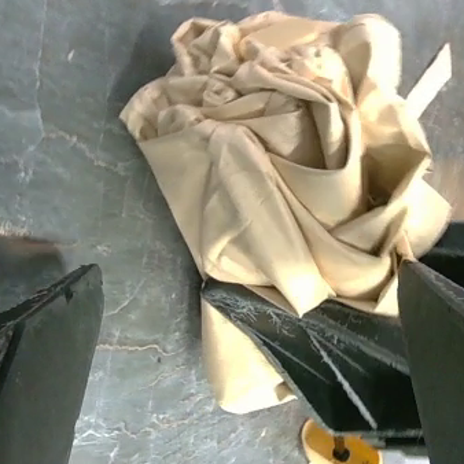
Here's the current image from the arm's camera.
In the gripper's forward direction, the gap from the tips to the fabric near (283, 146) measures 2.4 cm.
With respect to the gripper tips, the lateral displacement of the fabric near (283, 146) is 0.9 cm right.
